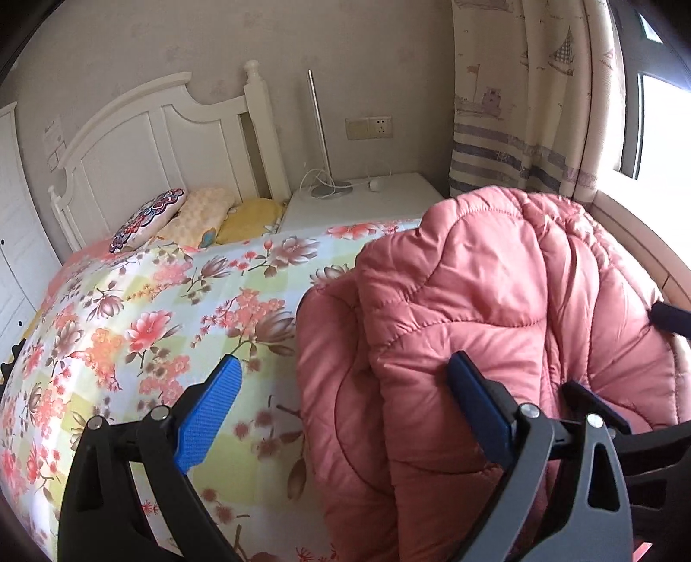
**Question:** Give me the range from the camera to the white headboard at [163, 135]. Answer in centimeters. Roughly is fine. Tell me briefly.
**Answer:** Roughly 77 cm from the viewpoint.

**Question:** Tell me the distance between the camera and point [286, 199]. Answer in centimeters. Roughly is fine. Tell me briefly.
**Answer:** 98 cm, roughly.

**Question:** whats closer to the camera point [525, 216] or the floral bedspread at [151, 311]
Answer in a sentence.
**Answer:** Pretty sure it's point [525, 216].

